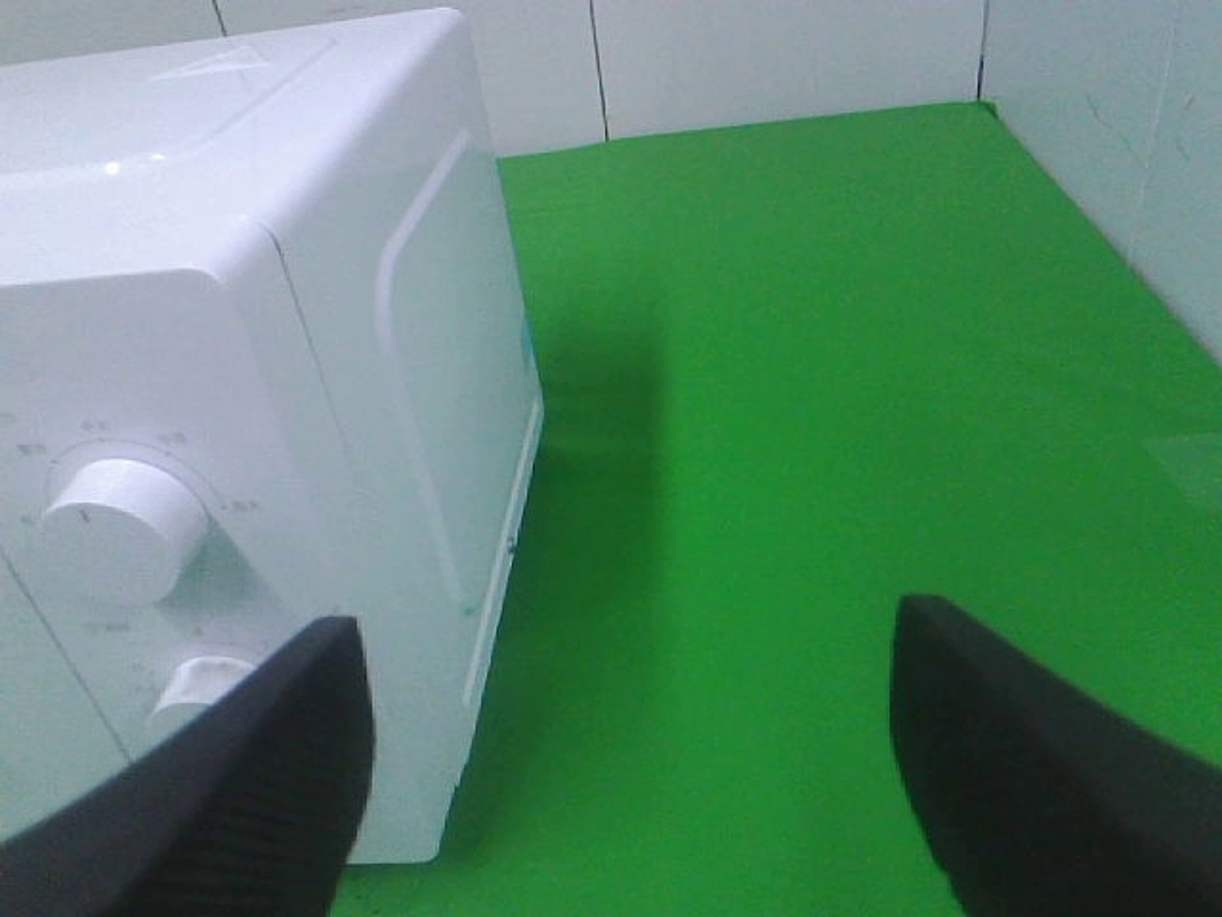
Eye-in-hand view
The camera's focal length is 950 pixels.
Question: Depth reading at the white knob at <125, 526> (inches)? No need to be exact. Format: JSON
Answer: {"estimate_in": 9}

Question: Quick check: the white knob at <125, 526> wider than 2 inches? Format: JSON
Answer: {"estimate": false}

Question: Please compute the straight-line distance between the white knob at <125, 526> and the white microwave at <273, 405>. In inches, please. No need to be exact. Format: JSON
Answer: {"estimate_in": 2}

